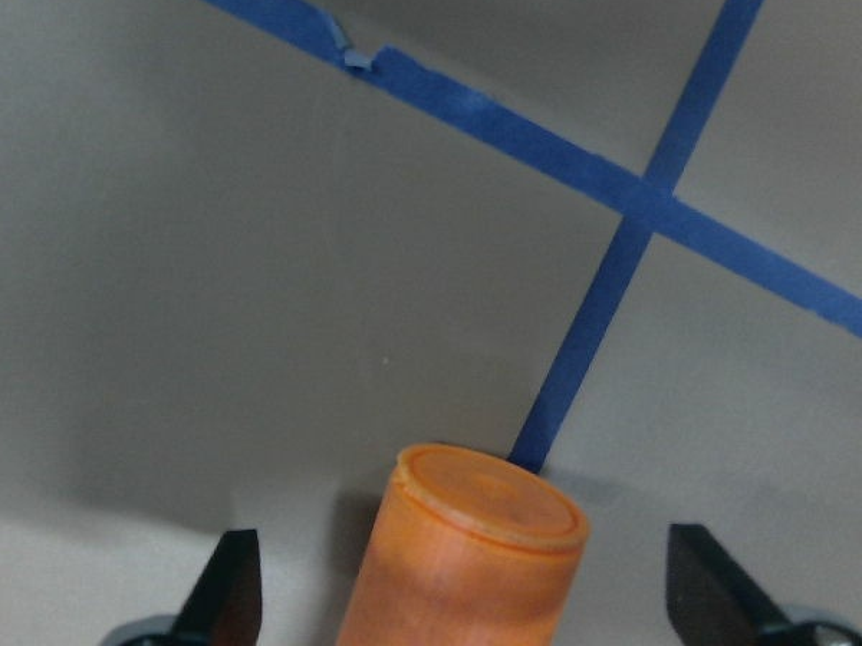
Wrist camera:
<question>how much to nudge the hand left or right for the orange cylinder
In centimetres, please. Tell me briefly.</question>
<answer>Estimate: 0.1 cm to the right.</answer>
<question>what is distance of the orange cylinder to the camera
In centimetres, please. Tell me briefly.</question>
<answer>Somewhere near 12.4 cm.</answer>
